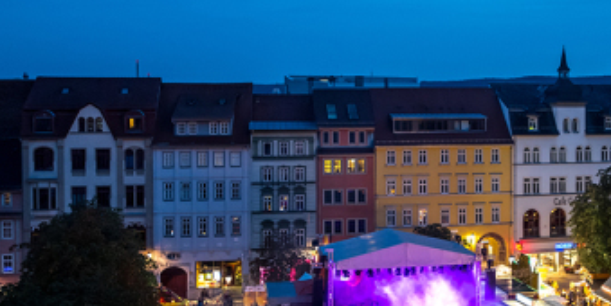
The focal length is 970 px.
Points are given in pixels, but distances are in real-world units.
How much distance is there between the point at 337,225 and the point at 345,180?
8.94 feet

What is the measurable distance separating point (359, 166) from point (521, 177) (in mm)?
10313

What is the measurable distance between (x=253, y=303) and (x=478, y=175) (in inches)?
701

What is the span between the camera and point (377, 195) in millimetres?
58537

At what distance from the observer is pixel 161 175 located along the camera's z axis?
57.2m

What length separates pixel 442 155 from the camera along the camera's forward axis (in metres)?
59.3

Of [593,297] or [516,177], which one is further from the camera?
[516,177]

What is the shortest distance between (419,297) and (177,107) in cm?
2321

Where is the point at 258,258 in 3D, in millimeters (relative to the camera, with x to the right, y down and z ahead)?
(-2579, 5869, 54527)

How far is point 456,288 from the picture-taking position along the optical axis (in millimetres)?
40674

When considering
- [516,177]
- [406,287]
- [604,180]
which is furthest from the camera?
[516,177]

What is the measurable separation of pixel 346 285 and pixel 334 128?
750 inches

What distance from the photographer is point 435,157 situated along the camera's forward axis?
59.2 metres

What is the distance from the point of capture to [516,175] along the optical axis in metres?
59.6

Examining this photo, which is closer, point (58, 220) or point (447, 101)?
point (58, 220)

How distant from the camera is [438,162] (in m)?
59.2

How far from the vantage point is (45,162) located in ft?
187

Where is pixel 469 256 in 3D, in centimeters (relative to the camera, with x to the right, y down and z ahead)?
(692, 437, 4055)

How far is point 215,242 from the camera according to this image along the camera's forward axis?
187 feet

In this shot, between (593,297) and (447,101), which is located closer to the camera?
(593,297)

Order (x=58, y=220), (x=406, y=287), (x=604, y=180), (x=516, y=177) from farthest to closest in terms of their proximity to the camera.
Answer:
(x=516, y=177) > (x=604, y=180) > (x=406, y=287) > (x=58, y=220)

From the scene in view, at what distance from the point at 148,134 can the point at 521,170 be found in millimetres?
22525

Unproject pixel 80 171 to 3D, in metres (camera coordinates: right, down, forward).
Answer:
(-12.55, 1.13, 56.94)
